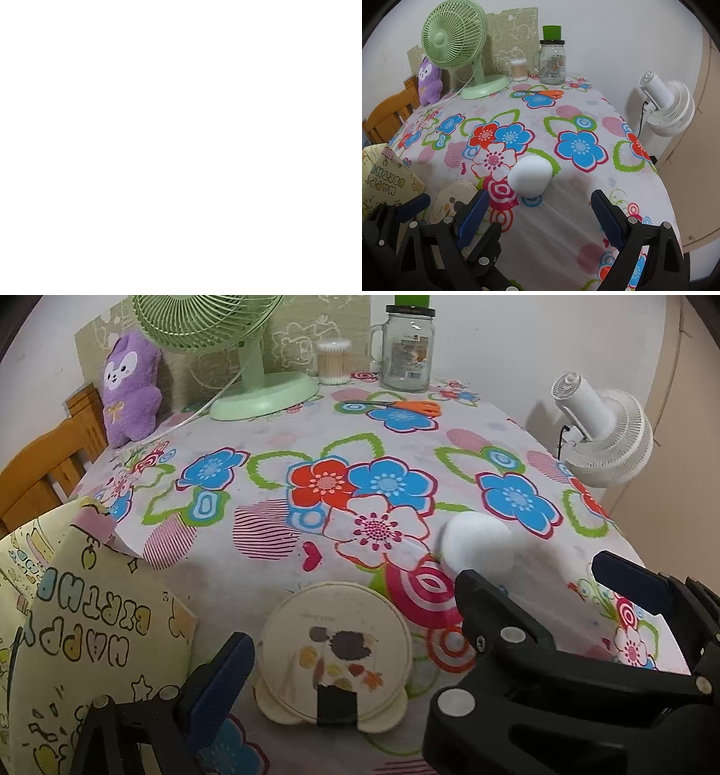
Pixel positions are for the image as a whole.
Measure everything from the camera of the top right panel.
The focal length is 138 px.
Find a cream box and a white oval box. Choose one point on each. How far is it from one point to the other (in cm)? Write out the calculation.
Cream box: pixel (451, 199), depth ≈ 14.1 cm
White oval box: pixel (530, 174), depth ≈ 15.3 cm
Offset across the image ≈ 10.6 cm
Depth offset = 15.3 - 14.1 = 1.2 cm
Total distance = √(offset across the image² + depth offset²) = √(10.6² + 1.2²) = 10.7 cm
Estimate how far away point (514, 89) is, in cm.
36.6
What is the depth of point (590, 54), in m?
0.415
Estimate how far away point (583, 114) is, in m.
0.264
